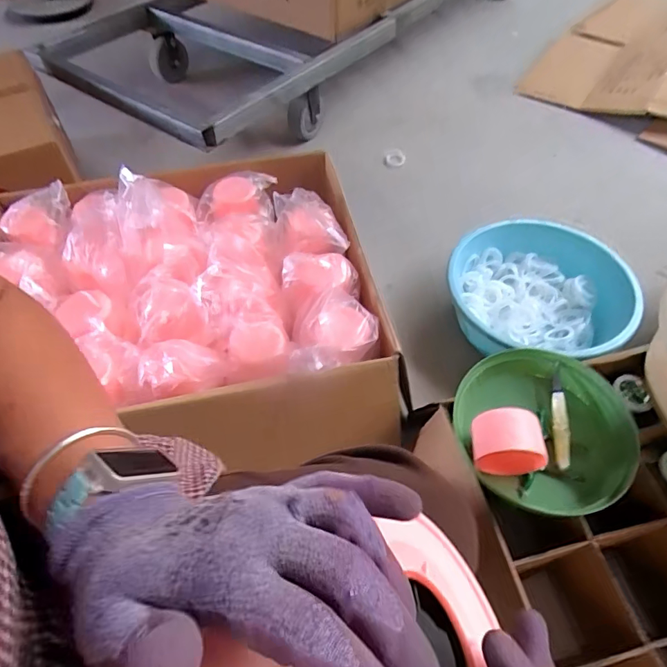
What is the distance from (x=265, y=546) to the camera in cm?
17.7

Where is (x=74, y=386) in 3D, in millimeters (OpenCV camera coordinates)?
(-169, 35, 304)

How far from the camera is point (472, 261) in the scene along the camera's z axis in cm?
102.0

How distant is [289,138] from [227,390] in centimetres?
107.3

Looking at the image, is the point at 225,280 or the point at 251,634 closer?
the point at 251,634

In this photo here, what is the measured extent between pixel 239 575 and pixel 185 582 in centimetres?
2.0

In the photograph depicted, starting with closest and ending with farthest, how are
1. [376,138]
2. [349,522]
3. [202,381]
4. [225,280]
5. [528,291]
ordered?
[349,522]
[202,381]
[225,280]
[528,291]
[376,138]

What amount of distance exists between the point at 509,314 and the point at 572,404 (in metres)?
0.314

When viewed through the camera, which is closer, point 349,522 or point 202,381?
point 349,522

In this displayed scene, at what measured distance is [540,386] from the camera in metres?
0.663

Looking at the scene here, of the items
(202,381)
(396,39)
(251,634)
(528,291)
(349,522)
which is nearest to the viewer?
(251,634)

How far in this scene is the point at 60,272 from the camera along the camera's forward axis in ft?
2.681

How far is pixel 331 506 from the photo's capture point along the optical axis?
19.2cm

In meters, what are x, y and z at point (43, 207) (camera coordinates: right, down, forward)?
(-0.538, -0.234, 0.862)

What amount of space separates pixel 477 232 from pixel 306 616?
3.145 ft

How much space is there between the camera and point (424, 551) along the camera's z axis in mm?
247

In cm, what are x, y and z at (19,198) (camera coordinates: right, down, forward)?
(-60.0, -25.8, 88.8)

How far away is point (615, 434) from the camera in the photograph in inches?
23.37

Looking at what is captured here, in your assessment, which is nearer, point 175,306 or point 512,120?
point 175,306

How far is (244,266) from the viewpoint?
0.762m

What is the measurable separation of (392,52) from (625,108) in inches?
29.99

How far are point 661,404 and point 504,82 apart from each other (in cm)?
114.2

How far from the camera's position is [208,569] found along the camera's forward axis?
0.166 metres
